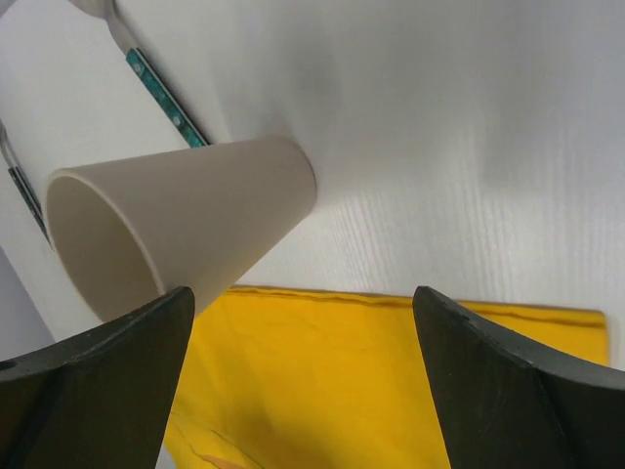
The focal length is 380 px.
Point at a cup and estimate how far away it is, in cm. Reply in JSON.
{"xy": [142, 227], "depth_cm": 13.3}
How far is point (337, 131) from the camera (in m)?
0.219
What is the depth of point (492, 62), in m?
0.166
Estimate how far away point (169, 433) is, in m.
0.569
